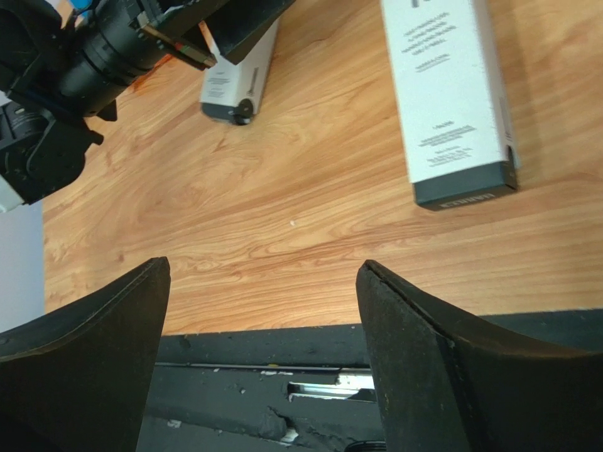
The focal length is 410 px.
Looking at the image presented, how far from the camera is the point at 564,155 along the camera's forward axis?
0.815 feet

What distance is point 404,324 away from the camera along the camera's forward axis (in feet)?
0.34

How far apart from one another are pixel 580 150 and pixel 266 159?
0.25 m

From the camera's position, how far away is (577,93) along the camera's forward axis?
9.69 inches

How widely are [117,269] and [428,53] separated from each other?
20.31 inches

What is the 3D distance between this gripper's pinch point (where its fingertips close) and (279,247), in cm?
23.6

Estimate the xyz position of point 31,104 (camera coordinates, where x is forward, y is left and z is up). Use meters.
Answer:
(0.288, 0.205, 0.093)

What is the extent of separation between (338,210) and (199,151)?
0.21 meters

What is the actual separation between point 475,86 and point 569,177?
75mm

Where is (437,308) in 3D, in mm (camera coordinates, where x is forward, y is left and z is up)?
(102, -33, -20)

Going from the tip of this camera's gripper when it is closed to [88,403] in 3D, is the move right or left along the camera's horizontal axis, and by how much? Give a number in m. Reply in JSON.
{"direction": "left", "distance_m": 0.030}

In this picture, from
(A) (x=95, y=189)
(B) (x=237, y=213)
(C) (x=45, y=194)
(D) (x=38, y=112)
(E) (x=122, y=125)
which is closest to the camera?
(D) (x=38, y=112)

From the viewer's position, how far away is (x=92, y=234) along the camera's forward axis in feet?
2.14

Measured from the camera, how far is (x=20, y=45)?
26.2 centimetres

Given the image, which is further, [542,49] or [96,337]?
[542,49]

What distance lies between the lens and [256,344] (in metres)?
0.40

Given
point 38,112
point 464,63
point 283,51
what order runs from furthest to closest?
point 283,51
point 38,112
point 464,63

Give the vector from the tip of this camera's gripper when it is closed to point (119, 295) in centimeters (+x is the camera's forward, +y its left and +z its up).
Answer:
(-4.4, 3.4, -0.2)

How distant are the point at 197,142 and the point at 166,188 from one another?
81 mm

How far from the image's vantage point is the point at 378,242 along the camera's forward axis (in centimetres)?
32.0

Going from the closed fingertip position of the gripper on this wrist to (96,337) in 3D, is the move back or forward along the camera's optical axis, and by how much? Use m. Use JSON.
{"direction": "back", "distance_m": 0.063}

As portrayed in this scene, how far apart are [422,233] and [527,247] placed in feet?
0.21

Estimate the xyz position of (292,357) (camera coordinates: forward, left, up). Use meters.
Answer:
(0.373, 0.009, -0.121)

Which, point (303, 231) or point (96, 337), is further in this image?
point (303, 231)

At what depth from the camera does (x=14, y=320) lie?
78.6 cm

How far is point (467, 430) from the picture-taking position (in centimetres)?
7.4
